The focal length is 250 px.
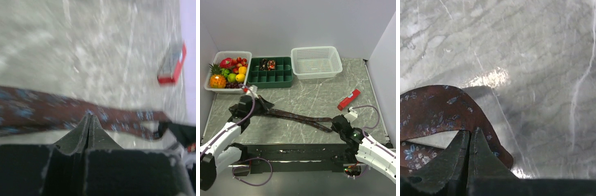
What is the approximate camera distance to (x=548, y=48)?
0.567ft

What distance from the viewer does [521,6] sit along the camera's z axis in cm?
17.7

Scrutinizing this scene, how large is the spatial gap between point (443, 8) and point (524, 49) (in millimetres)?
73

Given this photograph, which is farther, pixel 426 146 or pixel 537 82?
pixel 426 146

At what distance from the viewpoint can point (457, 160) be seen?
9.4cm

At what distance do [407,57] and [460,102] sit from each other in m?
0.078

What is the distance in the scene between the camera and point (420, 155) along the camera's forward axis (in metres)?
0.201

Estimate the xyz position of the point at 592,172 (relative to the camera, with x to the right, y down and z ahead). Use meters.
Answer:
(0.061, 0.048, 0.168)

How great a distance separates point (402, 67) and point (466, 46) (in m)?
0.062

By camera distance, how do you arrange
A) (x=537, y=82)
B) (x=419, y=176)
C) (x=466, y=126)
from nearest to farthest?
(x=419, y=176)
(x=466, y=126)
(x=537, y=82)

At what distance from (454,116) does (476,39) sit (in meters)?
0.064

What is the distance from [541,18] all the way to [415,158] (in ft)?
0.474

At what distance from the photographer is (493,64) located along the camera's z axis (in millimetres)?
185

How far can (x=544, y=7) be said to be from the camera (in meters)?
0.173

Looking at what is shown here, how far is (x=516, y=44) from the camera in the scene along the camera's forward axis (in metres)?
0.179

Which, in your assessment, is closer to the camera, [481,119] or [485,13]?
[481,119]

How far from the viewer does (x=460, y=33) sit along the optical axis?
7.56 inches

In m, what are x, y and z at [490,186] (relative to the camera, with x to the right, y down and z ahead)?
(-0.001, 0.012, 0.033)

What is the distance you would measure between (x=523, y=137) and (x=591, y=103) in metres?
0.051

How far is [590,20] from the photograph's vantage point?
0.540ft

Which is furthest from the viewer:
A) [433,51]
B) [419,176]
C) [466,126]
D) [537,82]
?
[433,51]

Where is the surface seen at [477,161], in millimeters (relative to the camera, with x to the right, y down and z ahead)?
(-8, 24, 94)

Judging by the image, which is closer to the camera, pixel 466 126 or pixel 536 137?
pixel 466 126
